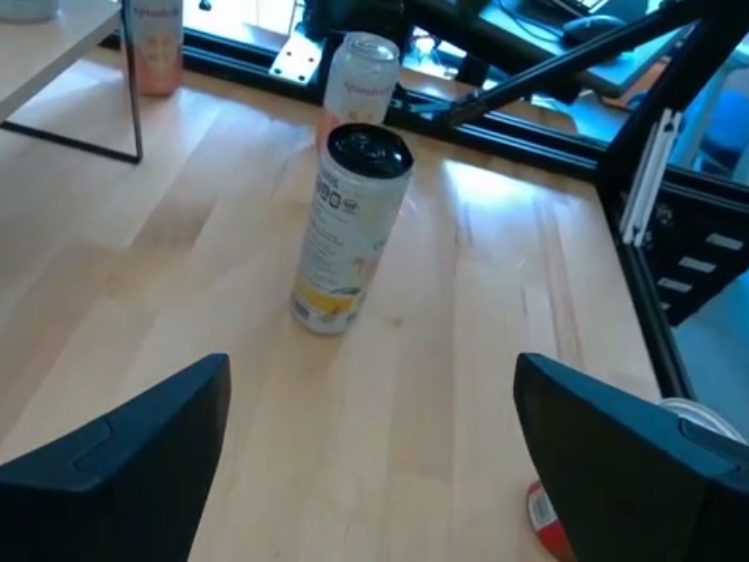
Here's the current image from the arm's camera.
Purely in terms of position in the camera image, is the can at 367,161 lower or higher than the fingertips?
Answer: Higher
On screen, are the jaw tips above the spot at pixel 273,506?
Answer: Yes
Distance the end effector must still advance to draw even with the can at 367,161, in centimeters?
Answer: About 20.7 centimeters
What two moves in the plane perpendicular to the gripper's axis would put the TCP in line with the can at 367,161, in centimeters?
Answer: Right by 1.6 centimeters and up by 2.3 centimeters
